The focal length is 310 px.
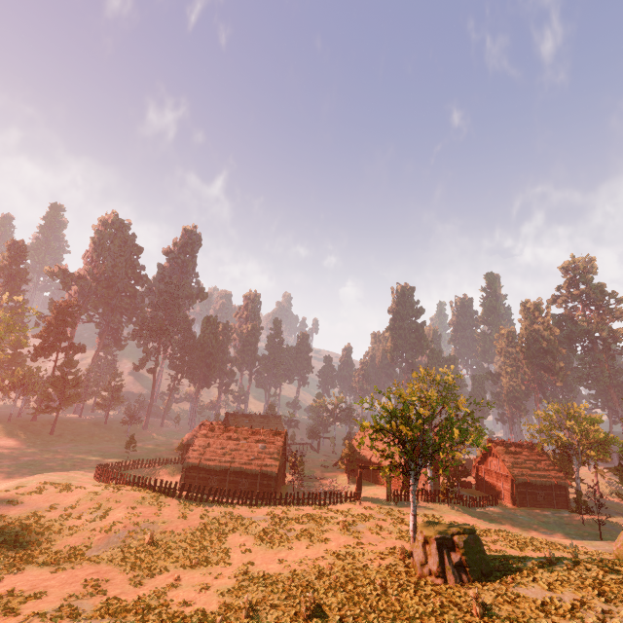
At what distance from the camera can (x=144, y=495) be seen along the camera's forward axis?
27.2 meters

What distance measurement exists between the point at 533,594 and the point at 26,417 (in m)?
83.5

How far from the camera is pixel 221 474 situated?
39969 mm

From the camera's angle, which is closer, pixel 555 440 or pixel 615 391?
pixel 555 440

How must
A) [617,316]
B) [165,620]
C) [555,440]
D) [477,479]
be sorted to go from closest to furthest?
[165,620] < [555,440] < [477,479] < [617,316]

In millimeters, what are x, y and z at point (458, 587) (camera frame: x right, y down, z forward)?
(6935, 12978, 14648)

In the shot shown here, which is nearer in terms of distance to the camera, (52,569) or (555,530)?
(52,569)

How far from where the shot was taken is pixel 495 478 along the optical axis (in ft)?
150

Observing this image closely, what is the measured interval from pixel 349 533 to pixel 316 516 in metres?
4.65

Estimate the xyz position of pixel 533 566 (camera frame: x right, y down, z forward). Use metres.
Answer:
(11.43, 13.07, 16.00)

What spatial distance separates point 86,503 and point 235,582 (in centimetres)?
1567

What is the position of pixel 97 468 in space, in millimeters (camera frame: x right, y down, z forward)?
(-22957, 16891, 33469)

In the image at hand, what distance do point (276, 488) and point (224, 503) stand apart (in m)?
11.2

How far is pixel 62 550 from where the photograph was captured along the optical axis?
19312mm

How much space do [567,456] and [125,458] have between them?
67.4 metres

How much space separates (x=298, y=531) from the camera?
24.5m

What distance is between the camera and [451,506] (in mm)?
36688

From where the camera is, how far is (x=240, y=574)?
1805 centimetres

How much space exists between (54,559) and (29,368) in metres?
55.2

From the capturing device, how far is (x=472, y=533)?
16.1 m

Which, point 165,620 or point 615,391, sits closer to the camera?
point 165,620

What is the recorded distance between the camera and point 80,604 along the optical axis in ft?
47.5

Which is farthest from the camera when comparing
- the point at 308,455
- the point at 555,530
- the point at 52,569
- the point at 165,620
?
the point at 308,455
